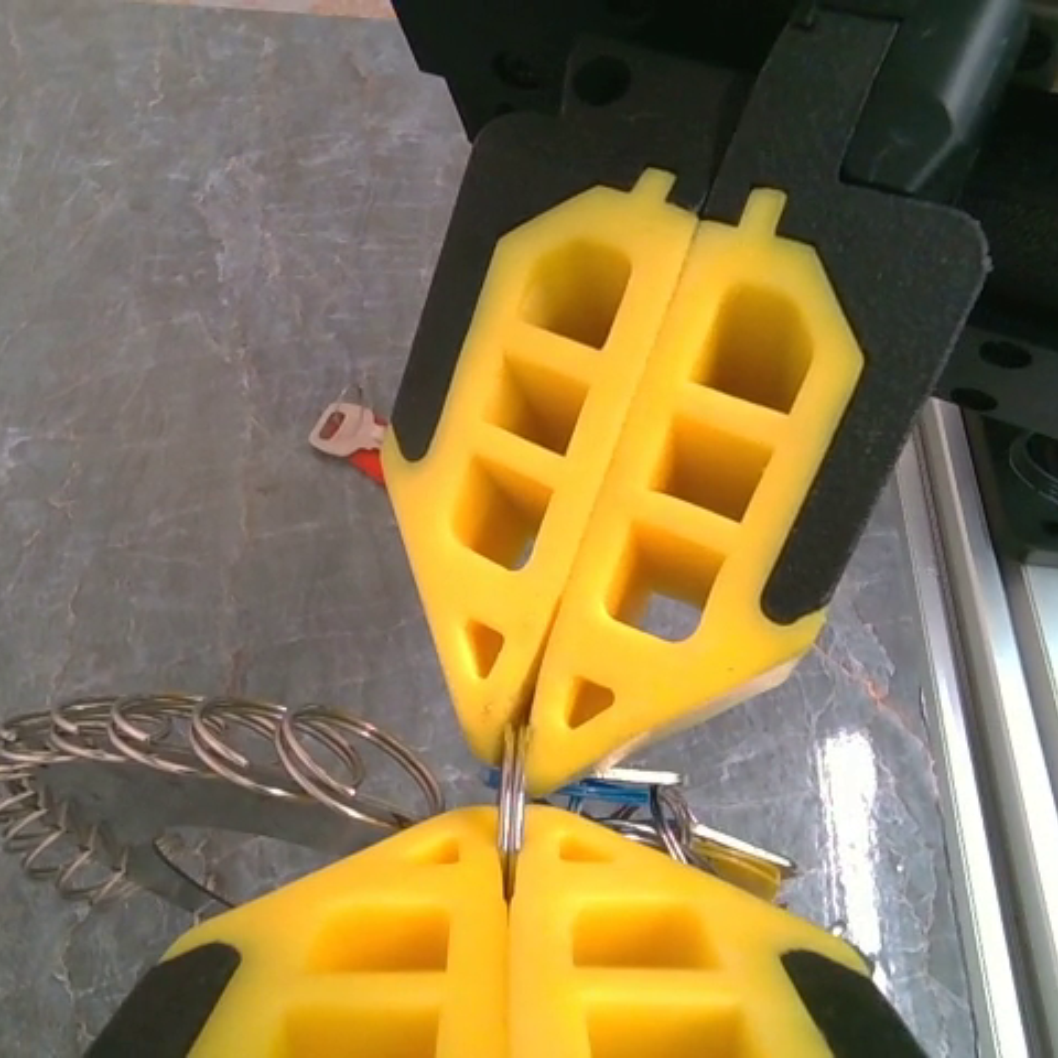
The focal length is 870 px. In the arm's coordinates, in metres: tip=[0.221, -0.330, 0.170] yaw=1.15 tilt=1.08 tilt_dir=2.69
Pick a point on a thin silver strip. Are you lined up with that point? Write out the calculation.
Thin silver strip: at (999, 1019)
Going straight down, the gripper lands at: (492, 1028)
Error right in the image ≈ 0.131 m
Error up in the image ≈ 0.002 m
Image right, in the arm's axes = (cos(yaw), sin(yaw)) = (cos(1.15), sin(1.15)) = (0.408, 0.913)
Image up, in the arm's axes = (-sin(yaw), cos(yaw)) = (-0.913, 0.408)
Move = error right × image right + error up × image up = 0.131 × (0.408, 0.913) + 0.002 × (-0.913, 0.408) = (0.052, 0.120) m
Goal = tip + move = (0.221, -0.330) + (0.052, 0.120) = (0.273, -0.210) m
Distance to move = √(0.052² + 0.120²) = 0.131 m
Lined up (within 0.02 m)? 0.131 ≥ 0.02, so no
